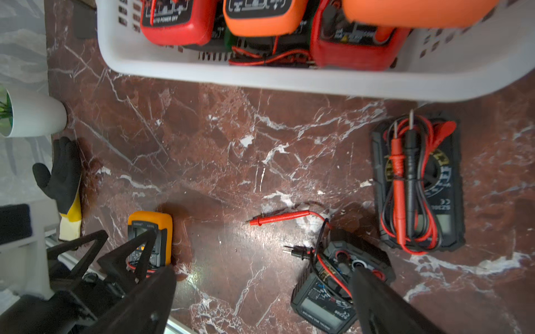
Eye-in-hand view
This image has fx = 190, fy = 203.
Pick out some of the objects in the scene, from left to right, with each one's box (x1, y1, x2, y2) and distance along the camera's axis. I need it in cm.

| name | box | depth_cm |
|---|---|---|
| black yellow work glove | [33, 137, 82, 241] | 41.0 |
| white plastic basket | [96, 0, 535, 101] | 10.3 |
| red multimeter | [140, 0, 218, 45] | 18.5 |
| orange multimeter | [223, 0, 308, 37] | 16.7 |
| black digital multimeter | [291, 229, 395, 334] | 18.3 |
| red multimeter | [310, 0, 410, 71] | 15.6 |
| black digital multimeter | [371, 112, 466, 251] | 16.6 |
| red test probe | [390, 121, 406, 245] | 16.2 |
| black test probe | [404, 110, 419, 239] | 15.2 |

